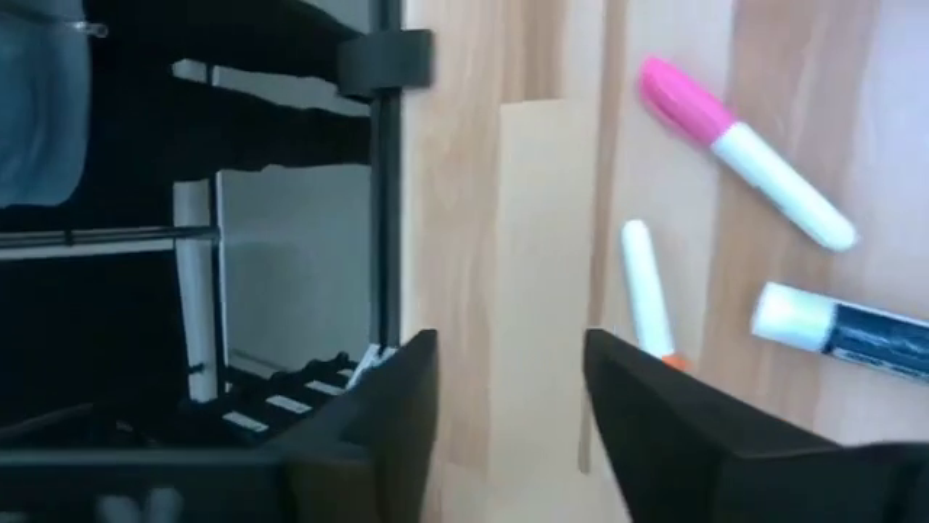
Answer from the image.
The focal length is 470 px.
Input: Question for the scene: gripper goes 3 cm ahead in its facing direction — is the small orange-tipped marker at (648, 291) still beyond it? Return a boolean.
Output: true
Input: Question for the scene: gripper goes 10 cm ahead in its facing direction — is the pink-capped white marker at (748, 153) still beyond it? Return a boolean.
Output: false
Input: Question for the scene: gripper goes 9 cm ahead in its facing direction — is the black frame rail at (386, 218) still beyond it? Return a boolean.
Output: true
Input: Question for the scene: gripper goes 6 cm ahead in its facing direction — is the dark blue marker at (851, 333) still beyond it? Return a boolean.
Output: false
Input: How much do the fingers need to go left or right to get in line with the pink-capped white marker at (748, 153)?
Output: right by 8.0 cm
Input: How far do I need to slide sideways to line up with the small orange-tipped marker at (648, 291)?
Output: right by 5.8 cm
